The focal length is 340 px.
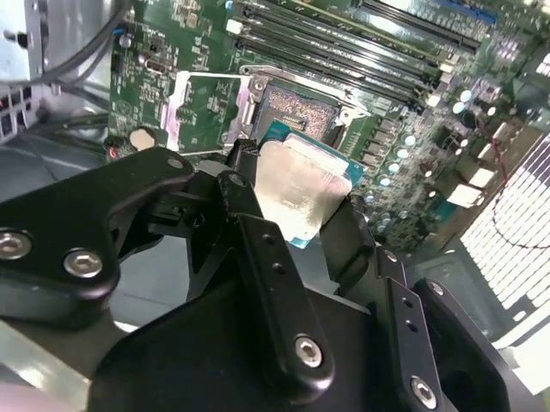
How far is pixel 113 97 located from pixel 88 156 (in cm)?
7.2

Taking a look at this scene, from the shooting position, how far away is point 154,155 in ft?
0.329

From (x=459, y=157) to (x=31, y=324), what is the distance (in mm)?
308

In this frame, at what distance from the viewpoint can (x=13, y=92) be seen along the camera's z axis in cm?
24.9

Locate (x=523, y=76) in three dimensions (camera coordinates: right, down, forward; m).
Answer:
(0.182, -0.093, 0.245)

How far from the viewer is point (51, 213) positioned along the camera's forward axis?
0.066 m

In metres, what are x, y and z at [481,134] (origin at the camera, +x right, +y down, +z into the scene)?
(0.167, -0.056, 0.271)

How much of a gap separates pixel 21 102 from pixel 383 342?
12.09 inches

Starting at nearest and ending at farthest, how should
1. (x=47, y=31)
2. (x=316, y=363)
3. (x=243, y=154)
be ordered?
1. (x=316, y=363)
2. (x=243, y=154)
3. (x=47, y=31)

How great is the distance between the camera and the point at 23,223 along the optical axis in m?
0.061

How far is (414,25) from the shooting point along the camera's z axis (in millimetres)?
225

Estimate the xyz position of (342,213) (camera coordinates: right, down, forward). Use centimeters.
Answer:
(3.0, 0.4, 14.6)

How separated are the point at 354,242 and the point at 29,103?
0.928 feet

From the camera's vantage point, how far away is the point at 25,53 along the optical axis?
171mm

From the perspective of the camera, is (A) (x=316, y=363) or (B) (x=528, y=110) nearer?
(A) (x=316, y=363)

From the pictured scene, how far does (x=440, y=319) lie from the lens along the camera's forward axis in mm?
102

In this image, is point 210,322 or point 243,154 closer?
point 210,322

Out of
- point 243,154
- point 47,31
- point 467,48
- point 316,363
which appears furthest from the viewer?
point 47,31

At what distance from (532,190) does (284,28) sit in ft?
0.672

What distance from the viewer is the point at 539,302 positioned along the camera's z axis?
0.204 metres

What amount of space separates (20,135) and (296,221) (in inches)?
9.80

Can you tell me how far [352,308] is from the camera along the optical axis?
0.091 m

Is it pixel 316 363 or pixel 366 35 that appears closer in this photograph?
pixel 316 363
